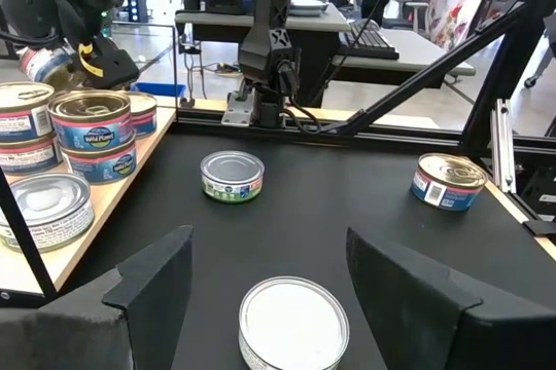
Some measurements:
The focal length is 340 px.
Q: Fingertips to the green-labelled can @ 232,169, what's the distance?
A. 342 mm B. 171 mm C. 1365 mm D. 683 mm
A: A
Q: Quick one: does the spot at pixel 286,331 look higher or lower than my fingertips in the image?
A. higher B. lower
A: B
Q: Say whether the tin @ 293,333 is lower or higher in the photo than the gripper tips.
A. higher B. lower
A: B
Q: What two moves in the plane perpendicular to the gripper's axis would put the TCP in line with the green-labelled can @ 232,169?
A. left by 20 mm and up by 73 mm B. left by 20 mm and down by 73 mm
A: B
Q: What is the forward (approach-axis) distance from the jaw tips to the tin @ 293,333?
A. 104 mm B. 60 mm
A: A
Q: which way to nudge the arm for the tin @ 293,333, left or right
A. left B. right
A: B
